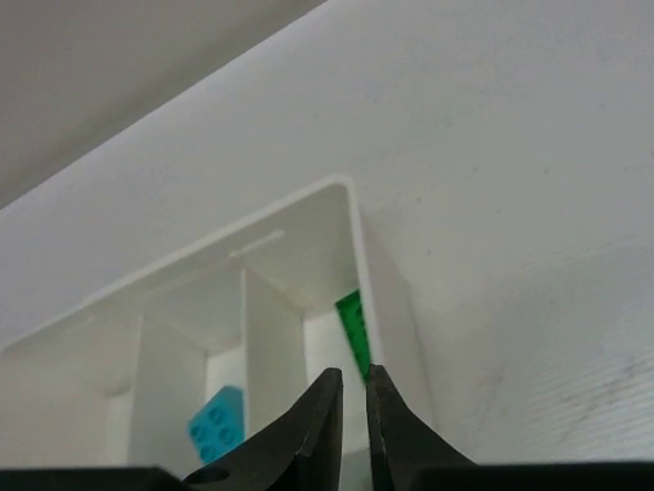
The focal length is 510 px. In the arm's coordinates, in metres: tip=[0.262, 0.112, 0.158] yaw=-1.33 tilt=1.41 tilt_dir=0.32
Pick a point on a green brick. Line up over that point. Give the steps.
Green brick: at (348, 307)
Spot straight below the gripper: (492, 469)
Offset right in the picture ~ -0.069 m
Offset up in the picture ~ 0.099 m
Picture right, in the arm's axes = (cos(yaw), sin(yaw)) = (cos(-1.33), sin(-1.33)) = (0.238, -0.971)
Picture up, in the arm's axes = (-sin(yaw), cos(yaw)) = (0.971, 0.238)
Move = offset right * picture right + offset up * picture up = -0.069 * (0.238, -0.971) + 0.099 * (0.971, 0.238) = (0.080, 0.091) m
New position = tip + move = (0.262, 0.112) + (0.080, 0.091) = (0.342, 0.203) m
Length of the move = sqrt(0.080**2 + 0.091**2) = 0.121 m
Lined up to begin with (within 0.02 m)? 0.121 >= 0.02, so no
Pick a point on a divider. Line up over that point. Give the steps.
Divider: at (274, 333)
Spot straight below the gripper: (492, 469)
Offset right in the picture ~ -0.109 m
Offset up in the picture ~ 0.083 m
Picture right, in the arm's axes = (cos(yaw), sin(yaw)) = (cos(-1.33), sin(-1.33)) = (0.238, -0.971)
Picture up, in the arm's axes = (-sin(yaw), cos(yaw)) = (0.971, 0.238)
Move = offset right * picture right + offset up * picture up = -0.109 * (0.238, -0.971) + 0.083 * (0.971, 0.238) = (0.055, 0.126) m
New position = tip + move = (0.262, 0.112) + (0.055, 0.126) = (0.317, 0.238) m
Length of the move = sqrt(0.055**2 + 0.126**2) = 0.137 m
Lined up to begin with (within 0.02 m)? 0.137 >= 0.02, so no
